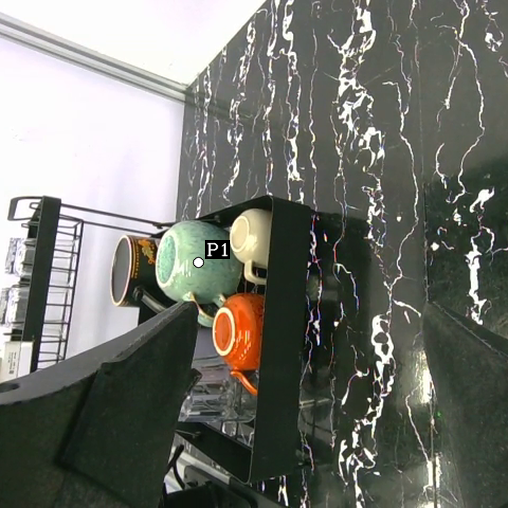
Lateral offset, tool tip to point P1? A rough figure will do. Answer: Left: 133 millimetres
